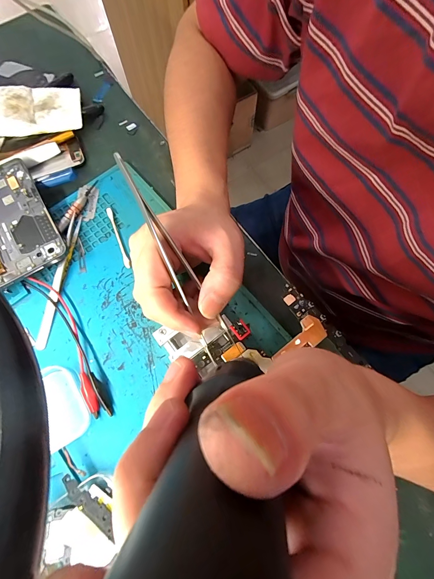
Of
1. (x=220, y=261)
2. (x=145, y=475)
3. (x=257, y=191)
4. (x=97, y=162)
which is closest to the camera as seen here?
(x=145, y=475)

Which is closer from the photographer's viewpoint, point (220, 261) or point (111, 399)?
point (220, 261)

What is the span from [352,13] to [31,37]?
0.41 m

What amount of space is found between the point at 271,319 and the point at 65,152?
293 millimetres

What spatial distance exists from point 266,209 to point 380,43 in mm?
358

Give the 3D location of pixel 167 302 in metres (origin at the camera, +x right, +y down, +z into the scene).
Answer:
(-0.031, 0.008, 0.177)

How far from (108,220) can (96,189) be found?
0.04 meters

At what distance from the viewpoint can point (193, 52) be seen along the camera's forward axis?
0.29 meters

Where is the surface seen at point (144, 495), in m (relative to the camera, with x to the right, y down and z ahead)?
(-0.018, 0.052, 0.072)

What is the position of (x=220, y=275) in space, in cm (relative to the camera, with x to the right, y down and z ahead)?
(0.2, -0.9, 17.9)

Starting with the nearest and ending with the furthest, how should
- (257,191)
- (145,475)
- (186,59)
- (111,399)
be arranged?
(145,475), (111,399), (186,59), (257,191)

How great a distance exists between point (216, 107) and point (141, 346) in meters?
0.24

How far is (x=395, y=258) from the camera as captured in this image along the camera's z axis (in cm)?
25.0

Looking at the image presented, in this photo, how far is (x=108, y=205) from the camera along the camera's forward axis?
302mm

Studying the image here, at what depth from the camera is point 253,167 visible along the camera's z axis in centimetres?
123.0

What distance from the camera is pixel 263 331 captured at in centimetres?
26.0

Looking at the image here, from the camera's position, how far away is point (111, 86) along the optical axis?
0.35 metres

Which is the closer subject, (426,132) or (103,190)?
(426,132)

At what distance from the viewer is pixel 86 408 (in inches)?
9.39

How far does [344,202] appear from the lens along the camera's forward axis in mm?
284

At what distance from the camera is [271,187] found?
1.23 metres

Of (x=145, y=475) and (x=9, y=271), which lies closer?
(x=145, y=475)
